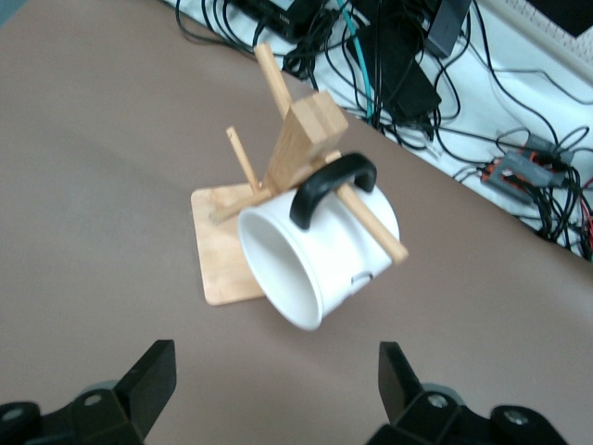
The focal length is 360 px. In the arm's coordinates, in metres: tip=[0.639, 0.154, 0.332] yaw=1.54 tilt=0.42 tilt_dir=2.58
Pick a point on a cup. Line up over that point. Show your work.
Cup: pixel (311, 255)
Where the gripper would land: (238, 340)
Offset right in the image ≈ 0.027 m
Offset up in the image ≈ 0.058 m
Image right, in the arm's axes = (cos(yaw), sin(yaw)) = (cos(1.54), sin(1.54)) = (0.031, 1.000)
Image up, in the arm's axes = (-sin(yaw), cos(yaw)) = (-1.000, 0.031)
Move = offset right * image right + offset up * image up = 0.027 * (0.031, 1.000) + 0.058 * (-1.000, 0.031) = (-0.057, 0.029) m
Target = tip + move = (0.639, 0.154) + (-0.057, 0.029) = (0.582, 0.183) m
Length of the move = sqrt((-0.057)^2 + 0.029^2) = 0.064 m
Lined up already (within 0.02 m)? 0.064 >= 0.02, so no
